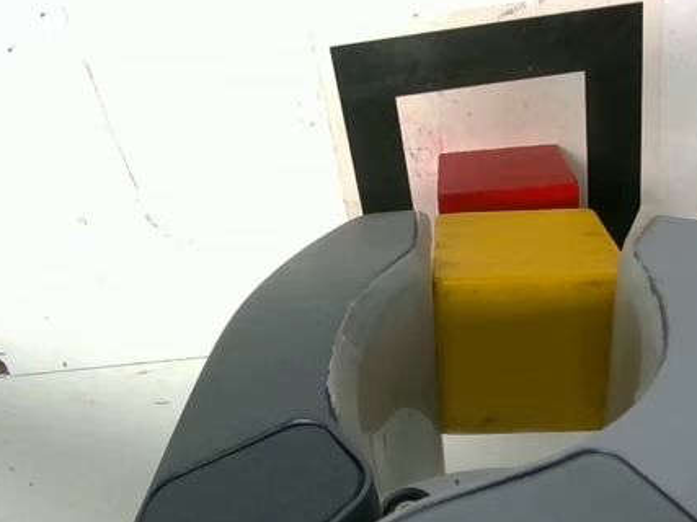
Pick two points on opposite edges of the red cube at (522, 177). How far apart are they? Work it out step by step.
Physical size ≈ 4.0 cm
Endpoints: (438, 182), (577, 175)
Size in pixels = √((577 - 438)² + (182 - 175)²) = 139 px
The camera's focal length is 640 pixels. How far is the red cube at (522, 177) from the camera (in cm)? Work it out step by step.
Distance from the camera = focal length × physical size / size in pixels = 640 × 4.0 / 139 = 18.4 cm
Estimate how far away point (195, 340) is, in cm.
25.4
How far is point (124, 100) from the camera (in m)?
0.210
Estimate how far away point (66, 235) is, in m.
0.233
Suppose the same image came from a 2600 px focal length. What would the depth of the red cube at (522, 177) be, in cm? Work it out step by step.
Distance from the camera = focal length × physical size / size in pixels = 2600 × 4.0 / 139 = 74.8 cm
